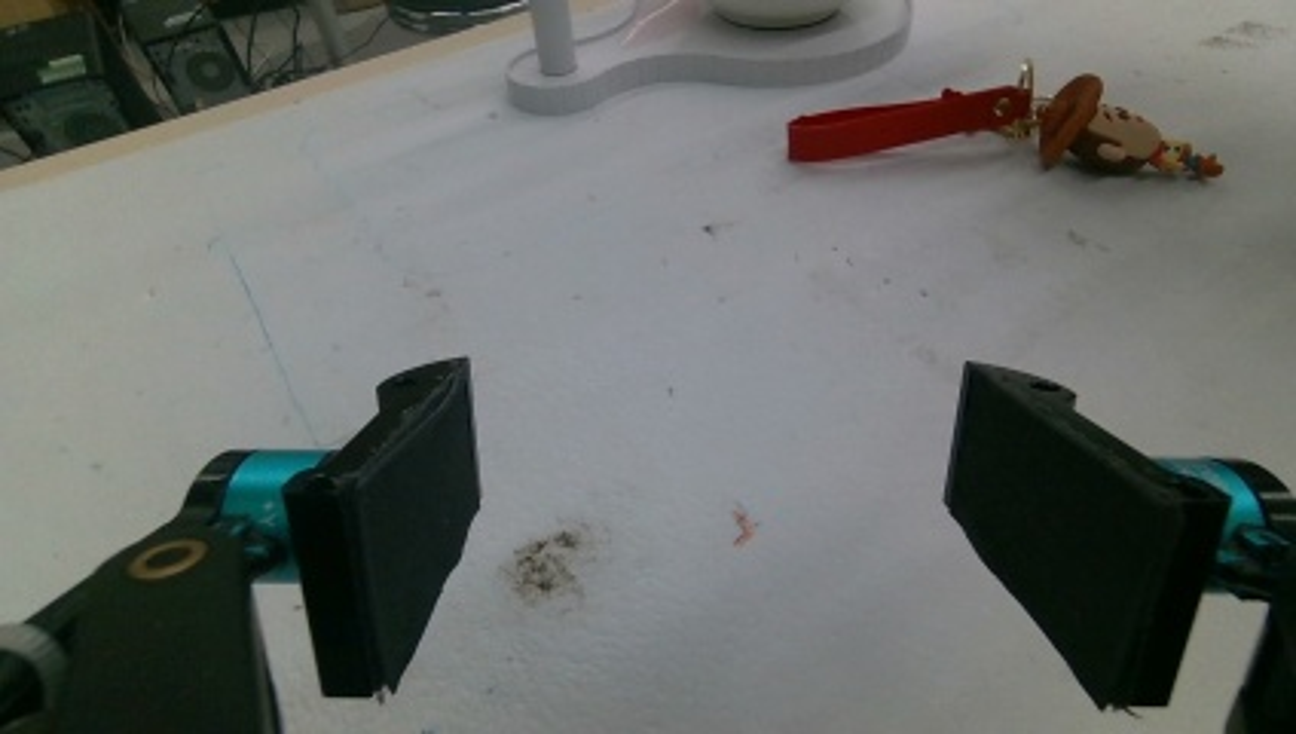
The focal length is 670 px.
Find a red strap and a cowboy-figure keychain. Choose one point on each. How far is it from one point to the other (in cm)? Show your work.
Red strap: pixel (845, 133), depth: about 30.6 cm
Cowboy-figure keychain: pixel (1086, 129), depth: about 28.4 cm
Difference in the image plane: about 9.9 cm
Depth difference = 30.6 - 28.4 = 2.2 cm
Straight-line distance = sqrt(difference in the image plane^2 + depth difference^2) = sqrt(9.9^2 + 2.2^2) = 10.1 cm
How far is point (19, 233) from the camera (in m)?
0.312
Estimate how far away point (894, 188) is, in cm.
30.3
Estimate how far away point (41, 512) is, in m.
0.202
